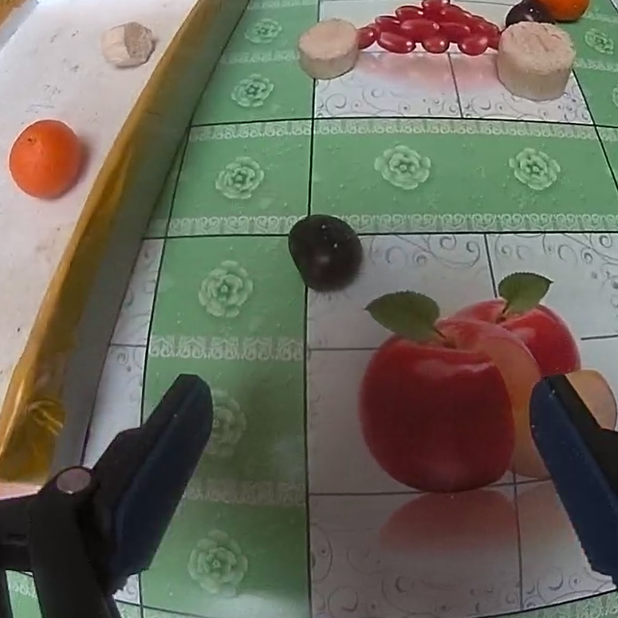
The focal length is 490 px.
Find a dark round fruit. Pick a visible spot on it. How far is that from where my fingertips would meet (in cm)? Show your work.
Where the fingertips would meet: pixel (367, 376), depth ~ 13.1 cm
Dark round fruit: pixel (325, 248), depth ~ 16.0 cm
Forward = object depth - fingertip depth = 16.0 - 13.1 = 2.9 cm
Right of the fingertips ~ -1.4 cm
Down from the fingertips ~ -3.5 cm
Straight-line distance = sqrt(forward**2 + right**2 + down**2) = sqrt(2.9**2 + (-1.4)**2 + (-3.5)**2) = 4.8 cm
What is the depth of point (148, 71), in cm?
22.8
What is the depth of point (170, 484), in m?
0.08
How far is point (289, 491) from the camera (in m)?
0.14
